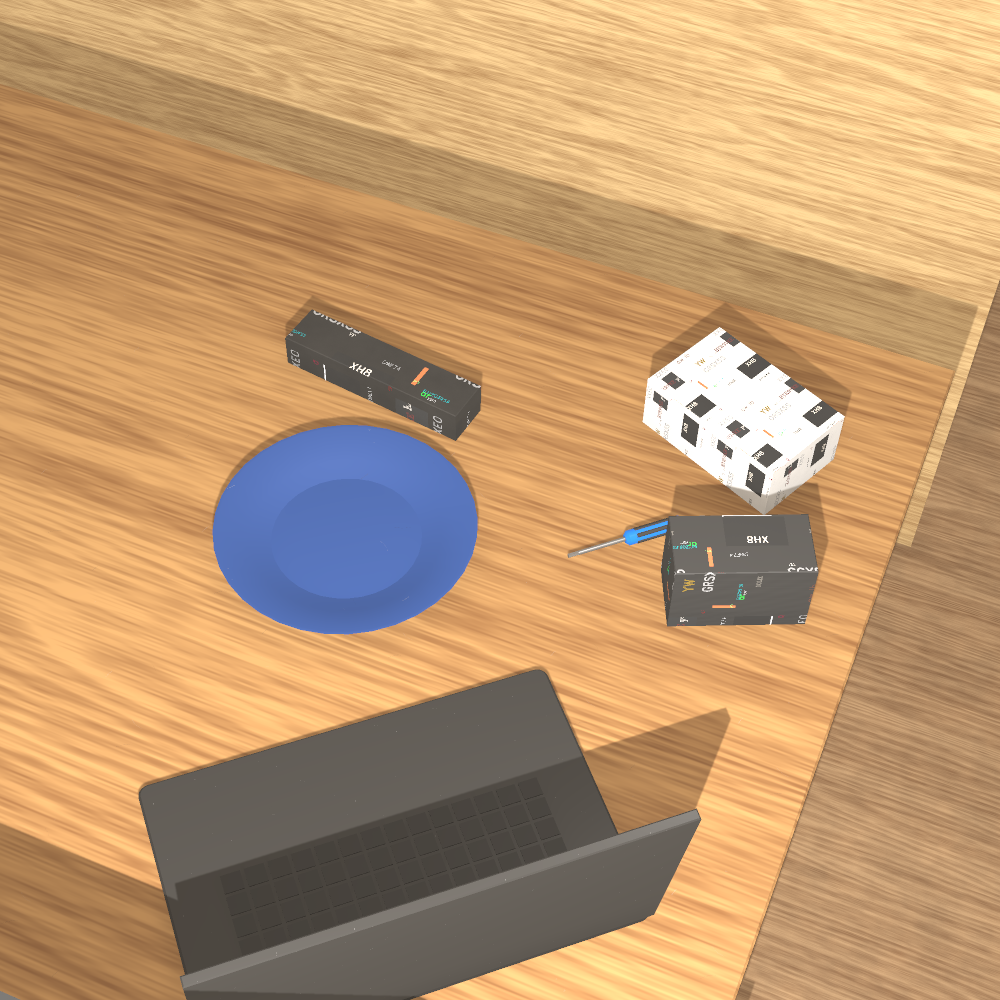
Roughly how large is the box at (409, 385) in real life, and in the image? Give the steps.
True span ≈ 19.9 cm
Endpoints: (292, 331), (475, 416)
Apparent span = √((475 - 292)² + (416 - 331)²) = 202 px
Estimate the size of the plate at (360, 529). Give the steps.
True span ≈ 23.5 cm
Endpoints: (213, 529), (476, 529)
Apparent span = 476 - 213 = 263 px
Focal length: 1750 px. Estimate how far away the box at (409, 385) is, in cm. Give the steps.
Distance = focal length × true span / apparent span = 1750 × 19.9 / 202 = 172.4 cm
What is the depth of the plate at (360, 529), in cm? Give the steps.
Distance = focal length × true span / apparent span = 1750 × 23.5 / 263 = 156.4 cm
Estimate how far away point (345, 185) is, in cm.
235.9
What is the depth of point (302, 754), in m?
1.428
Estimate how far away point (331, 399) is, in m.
1.686
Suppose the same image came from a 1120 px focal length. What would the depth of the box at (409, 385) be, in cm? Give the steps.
Distance = focal length × true span / apparent span = 1120 × 19.9 / 202 = 110.3 cm
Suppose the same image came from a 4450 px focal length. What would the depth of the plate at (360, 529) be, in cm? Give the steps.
Distance = focal length × true span / apparent span = 4450 × 23.5 / 263 = 397.6 cm
